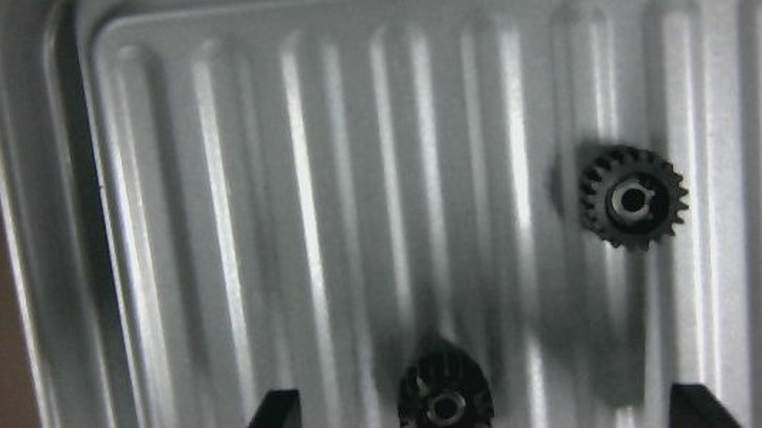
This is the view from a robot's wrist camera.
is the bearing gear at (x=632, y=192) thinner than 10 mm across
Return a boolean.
False
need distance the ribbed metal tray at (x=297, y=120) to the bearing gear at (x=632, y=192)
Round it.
0.08 m.
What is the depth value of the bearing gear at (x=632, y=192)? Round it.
0.14 m.
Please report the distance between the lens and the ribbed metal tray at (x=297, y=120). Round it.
0.15 m.
